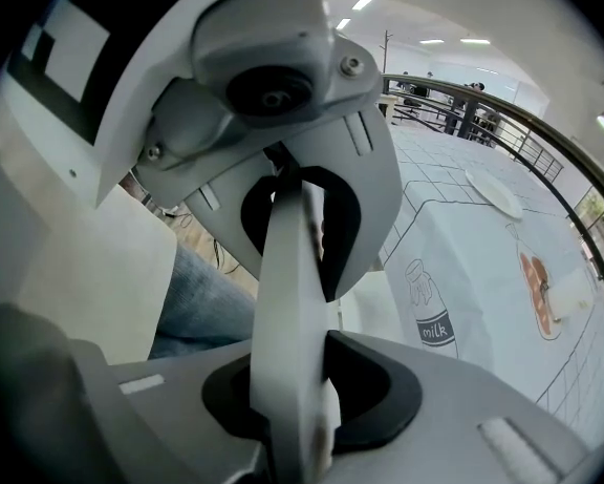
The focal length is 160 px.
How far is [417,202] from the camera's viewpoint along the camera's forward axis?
20.1 centimetres

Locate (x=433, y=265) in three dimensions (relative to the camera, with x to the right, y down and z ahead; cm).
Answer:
(18.0, 3.0, 17.5)

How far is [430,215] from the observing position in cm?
17.7

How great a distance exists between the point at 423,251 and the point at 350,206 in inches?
7.68

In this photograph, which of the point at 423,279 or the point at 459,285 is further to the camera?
the point at 423,279

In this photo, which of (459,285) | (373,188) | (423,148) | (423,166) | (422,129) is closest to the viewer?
(373,188)

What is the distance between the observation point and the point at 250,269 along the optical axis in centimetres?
10.7

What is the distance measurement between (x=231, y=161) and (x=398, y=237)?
0.294 meters

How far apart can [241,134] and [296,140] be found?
0.023 meters

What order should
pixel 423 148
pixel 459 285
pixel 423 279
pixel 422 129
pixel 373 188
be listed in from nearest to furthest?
pixel 373 188 → pixel 459 285 → pixel 423 279 → pixel 423 148 → pixel 422 129

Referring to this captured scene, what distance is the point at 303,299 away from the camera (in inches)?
2.09

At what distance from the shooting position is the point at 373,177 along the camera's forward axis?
0.229ft

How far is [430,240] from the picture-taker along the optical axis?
7.09 inches

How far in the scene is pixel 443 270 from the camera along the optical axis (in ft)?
0.513

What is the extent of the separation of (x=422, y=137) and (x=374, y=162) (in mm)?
499

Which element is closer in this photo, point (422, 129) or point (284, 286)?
point (284, 286)

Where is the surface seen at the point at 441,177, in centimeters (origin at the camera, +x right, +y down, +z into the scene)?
(25.2, -12.2, 21.8)

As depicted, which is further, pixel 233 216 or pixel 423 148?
pixel 423 148

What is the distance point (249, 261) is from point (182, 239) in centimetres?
164.0

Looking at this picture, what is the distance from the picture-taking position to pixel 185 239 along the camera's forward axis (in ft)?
4.346

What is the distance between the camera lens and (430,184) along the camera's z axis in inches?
8.23

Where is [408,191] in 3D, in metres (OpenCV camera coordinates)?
(0.172, -0.085, 0.221)
